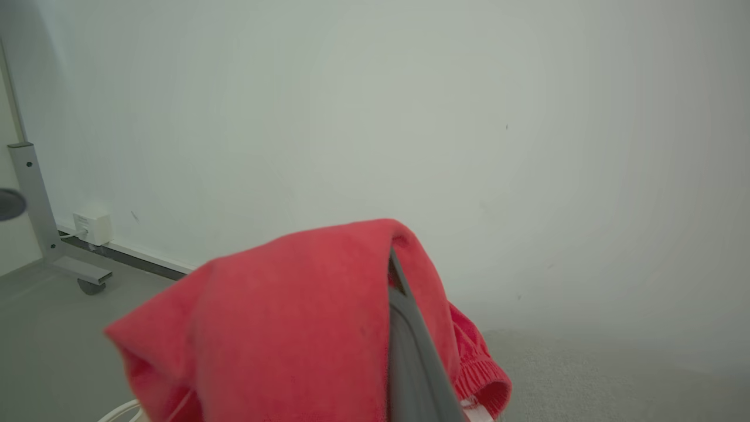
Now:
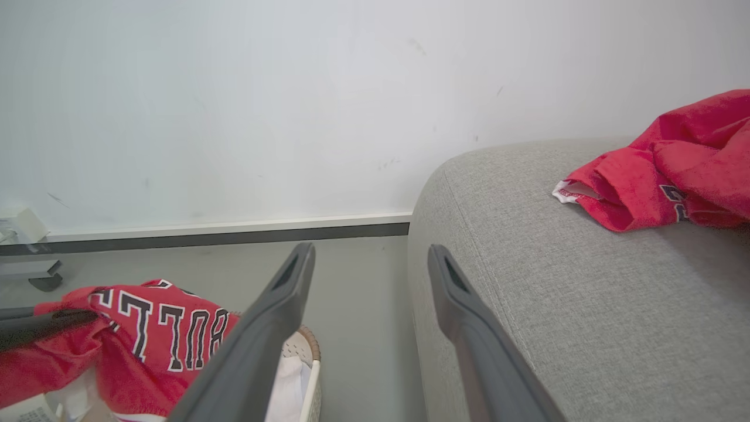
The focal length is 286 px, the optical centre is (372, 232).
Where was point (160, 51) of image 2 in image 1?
[278, 149]
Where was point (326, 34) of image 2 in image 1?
[414, 181]
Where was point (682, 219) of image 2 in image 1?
out of view
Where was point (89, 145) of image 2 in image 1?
[186, 190]
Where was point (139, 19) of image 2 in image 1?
[274, 123]
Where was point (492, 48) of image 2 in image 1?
[551, 232]
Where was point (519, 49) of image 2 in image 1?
[575, 240]
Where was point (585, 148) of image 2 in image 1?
[621, 376]
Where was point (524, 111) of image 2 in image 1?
[568, 289]
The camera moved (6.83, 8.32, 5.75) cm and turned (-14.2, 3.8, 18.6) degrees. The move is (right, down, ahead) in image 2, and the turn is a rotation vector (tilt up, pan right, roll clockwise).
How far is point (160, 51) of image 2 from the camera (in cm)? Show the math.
In image 1: (278, 149)
Lens distortion: too large to triangulate
Depth ≈ 50.4 cm
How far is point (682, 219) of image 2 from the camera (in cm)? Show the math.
In image 1: out of view, so can't triangulate
Depth ≈ 20.2 cm
